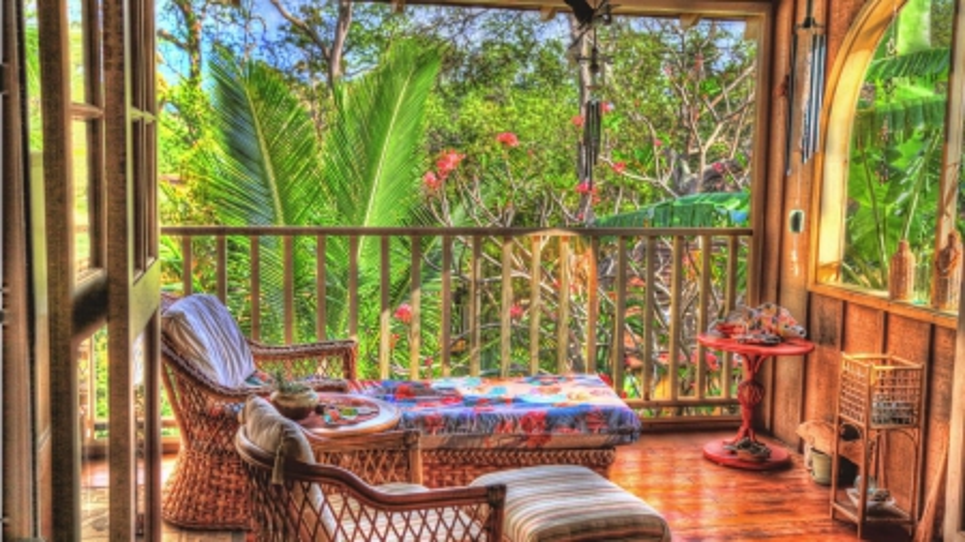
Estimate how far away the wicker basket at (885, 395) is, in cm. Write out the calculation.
Endpoints: (838, 390), (922, 390)
True size ≈ 32.4 cm
Apparent size = 922 − 838 = 84 px
Focal length ≈ 950 px
Distance = focal length × true size ÷ apparent size = 950 × 32.4 ÷ 84 = 366.4 cm
